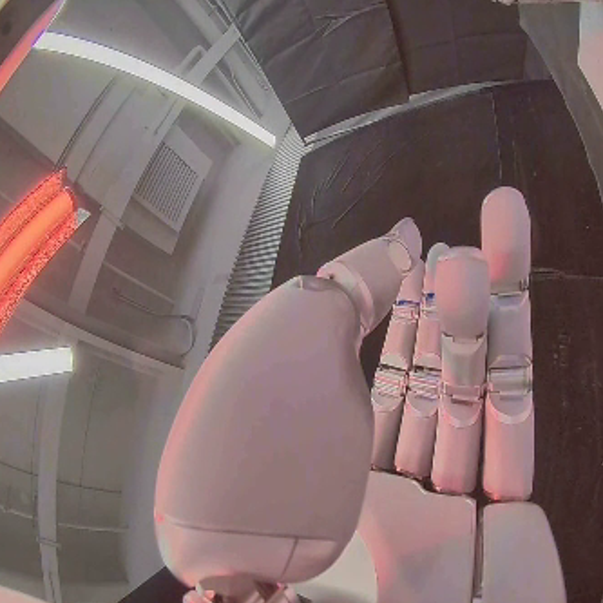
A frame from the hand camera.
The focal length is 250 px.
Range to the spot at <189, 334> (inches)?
75 in.

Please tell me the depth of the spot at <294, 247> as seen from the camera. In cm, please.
Looks like 125 cm.

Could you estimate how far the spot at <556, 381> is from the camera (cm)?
About 42 cm from the camera.

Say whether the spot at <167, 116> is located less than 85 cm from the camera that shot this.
no

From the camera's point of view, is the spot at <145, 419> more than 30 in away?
yes

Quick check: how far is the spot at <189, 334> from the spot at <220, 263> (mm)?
roughly 514 mm

